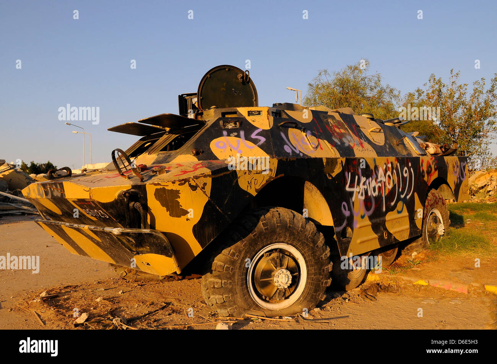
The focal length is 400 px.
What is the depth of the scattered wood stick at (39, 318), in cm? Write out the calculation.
Edges: (33, 310), (44, 326)
Physical size ≈ 18.4 cm
Size in pixels = √((44 - 33)² + (326 - 310)²) = 19 px
Distance = focal length × physical size / size in pixels = 400 × 18.4 / 19 = 387.4 cm
